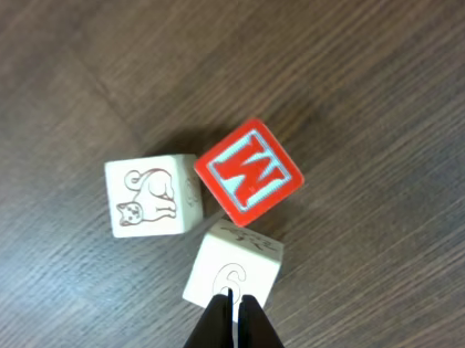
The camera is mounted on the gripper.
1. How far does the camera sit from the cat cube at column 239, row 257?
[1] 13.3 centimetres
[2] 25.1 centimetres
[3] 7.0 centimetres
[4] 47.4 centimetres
[1] 13.3 centimetres
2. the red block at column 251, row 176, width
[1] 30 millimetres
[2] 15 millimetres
[1] 30 millimetres
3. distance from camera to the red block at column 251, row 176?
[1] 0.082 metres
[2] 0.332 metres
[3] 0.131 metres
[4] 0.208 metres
[3] 0.131 metres
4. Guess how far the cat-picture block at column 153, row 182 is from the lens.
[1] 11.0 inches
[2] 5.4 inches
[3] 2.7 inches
[2] 5.4 inches
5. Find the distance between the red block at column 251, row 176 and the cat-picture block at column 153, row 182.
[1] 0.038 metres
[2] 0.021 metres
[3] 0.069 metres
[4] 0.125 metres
[1] 0.038 metres
